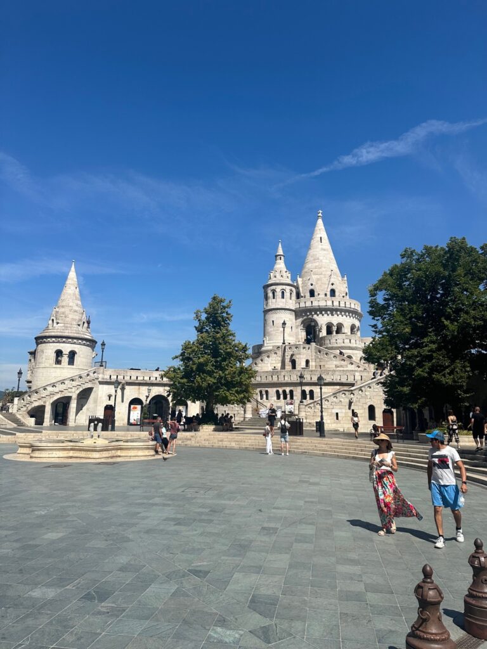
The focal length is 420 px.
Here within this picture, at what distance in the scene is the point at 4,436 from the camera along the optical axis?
2405 centimetres

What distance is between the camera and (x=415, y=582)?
4.95 meters

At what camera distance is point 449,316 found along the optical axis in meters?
21.6

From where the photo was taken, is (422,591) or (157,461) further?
(157,461)

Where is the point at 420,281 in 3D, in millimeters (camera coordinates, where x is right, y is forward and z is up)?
(9594, 22875, 2360)

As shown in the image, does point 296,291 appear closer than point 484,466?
No

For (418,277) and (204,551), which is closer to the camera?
(204,551)

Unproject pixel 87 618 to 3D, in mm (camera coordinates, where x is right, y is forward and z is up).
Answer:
(-1485, 4000, -2792)

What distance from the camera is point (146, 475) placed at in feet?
40.8

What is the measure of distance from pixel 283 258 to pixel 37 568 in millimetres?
61199

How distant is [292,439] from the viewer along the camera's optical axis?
21.7m

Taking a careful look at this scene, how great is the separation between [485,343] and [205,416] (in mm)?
18756

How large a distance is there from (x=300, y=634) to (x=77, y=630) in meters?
2.01

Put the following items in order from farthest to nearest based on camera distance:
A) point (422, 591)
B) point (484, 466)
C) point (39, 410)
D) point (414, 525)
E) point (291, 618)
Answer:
1. point (39, 410)
2. point (484, 466)
3. point (414, 525)
4. point (291, 618)
5. point (422, 591)

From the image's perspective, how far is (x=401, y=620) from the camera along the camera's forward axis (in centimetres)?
406

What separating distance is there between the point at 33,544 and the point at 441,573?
5.51 meters

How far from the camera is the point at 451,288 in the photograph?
72.6 ft

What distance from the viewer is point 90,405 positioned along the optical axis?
4047 cm

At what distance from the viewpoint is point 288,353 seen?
49.4m

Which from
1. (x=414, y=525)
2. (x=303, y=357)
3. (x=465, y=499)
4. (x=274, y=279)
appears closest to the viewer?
(x=414, y=525)

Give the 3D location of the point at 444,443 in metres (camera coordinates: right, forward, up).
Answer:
(3.22, 6.75, -1.91)

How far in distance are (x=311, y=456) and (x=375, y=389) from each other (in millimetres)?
15270

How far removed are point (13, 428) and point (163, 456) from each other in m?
20.3
